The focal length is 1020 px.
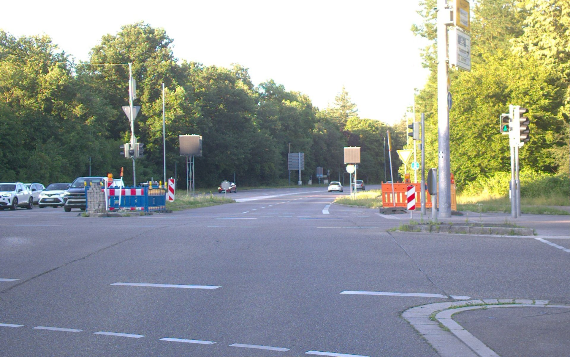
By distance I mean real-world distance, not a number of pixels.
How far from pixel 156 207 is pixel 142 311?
1101 inches

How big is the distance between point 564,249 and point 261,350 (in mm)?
10319

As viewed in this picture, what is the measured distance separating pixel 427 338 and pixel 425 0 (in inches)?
2879

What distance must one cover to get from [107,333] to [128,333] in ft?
0.64

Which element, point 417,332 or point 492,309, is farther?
point 492,309

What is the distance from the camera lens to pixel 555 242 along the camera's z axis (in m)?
18.9

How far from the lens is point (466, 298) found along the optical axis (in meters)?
11.5

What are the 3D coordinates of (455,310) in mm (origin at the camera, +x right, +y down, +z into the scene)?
(1820, 1425, 10758)

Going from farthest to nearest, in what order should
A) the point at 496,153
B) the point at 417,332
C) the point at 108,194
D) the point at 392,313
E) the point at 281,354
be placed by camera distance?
the point at 496,153, the point at 108,194, the point at 392,313, the point at 417,332, the point at 281,354

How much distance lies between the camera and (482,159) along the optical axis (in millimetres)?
59183

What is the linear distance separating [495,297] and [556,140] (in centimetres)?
4854

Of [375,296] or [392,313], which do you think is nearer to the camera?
[392,313]

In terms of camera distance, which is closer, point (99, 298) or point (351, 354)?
point (351, 354)

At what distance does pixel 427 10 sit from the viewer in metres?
79.6

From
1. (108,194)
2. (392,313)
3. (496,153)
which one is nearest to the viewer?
(392,313)

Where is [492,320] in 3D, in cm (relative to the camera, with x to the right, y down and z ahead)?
(207, 143, 1006)

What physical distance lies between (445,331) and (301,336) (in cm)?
140

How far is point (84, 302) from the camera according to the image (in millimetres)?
11520

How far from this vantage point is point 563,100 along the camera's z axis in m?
60.1

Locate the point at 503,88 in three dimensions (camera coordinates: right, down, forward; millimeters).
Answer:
(12685, -4957, 58685)

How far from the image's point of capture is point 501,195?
2051 inches

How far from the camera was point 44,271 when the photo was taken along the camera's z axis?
1509 cm

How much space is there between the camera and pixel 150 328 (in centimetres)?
956
